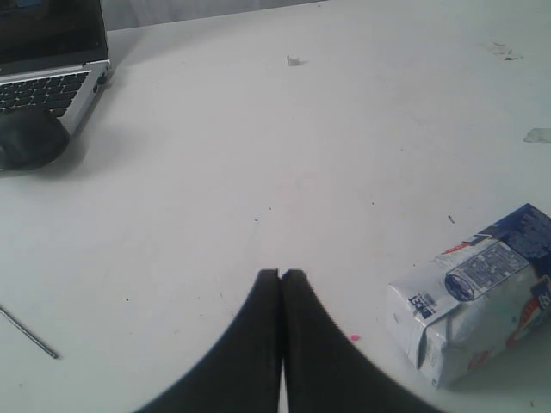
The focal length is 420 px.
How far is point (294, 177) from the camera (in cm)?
35.7
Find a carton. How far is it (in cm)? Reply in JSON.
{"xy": [483, 298], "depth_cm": 19.1}
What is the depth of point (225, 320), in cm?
26.2
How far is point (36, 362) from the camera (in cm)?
26.0
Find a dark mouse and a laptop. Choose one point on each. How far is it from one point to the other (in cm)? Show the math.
Dark mouse: pixel (29, 138), depth ~ 39.3 cm
Laptop: pixel (47, 60), depth ~ 55.5 cm
Difference across the image ~ 13.8 cm
Depth difference = 55.5 - 39.3 = 16.2 cm
Distance = sqrt(difference across the image**2 + depth difference**2) = sqrt(13.8**2 + 16.2**2) = 21.3 cm
